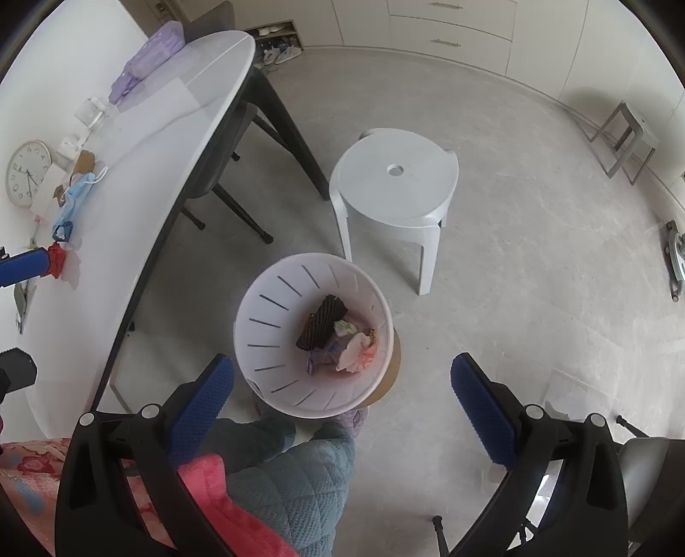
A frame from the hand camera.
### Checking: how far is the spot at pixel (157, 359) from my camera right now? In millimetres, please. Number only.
1054

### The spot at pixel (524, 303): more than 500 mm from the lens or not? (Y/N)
Y

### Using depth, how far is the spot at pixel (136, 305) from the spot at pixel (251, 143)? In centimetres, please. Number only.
138

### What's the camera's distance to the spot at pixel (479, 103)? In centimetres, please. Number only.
108

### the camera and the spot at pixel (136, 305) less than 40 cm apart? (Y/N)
Y

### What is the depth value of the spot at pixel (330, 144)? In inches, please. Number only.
46

